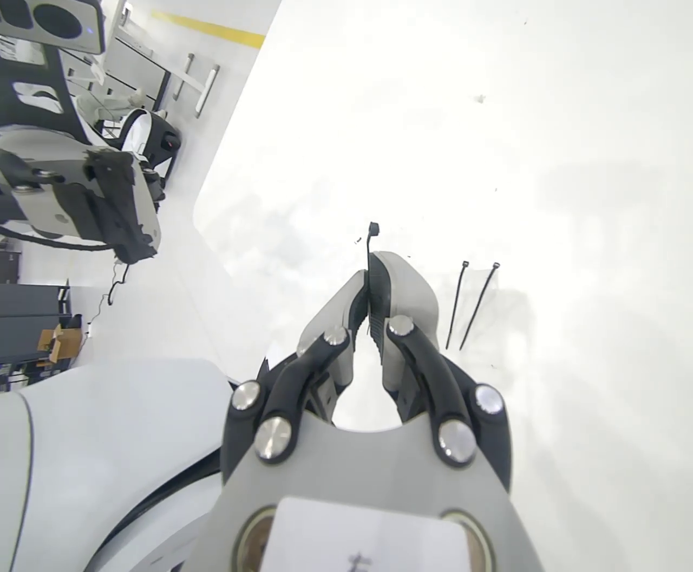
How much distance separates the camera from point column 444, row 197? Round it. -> That's 27cm.
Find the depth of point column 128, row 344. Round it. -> 245cm.
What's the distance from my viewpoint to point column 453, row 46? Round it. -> Approximately 29cm.
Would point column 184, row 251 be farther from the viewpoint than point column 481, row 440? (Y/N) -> Y
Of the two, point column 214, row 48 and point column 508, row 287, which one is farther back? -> Point column 214, row 48 is further.
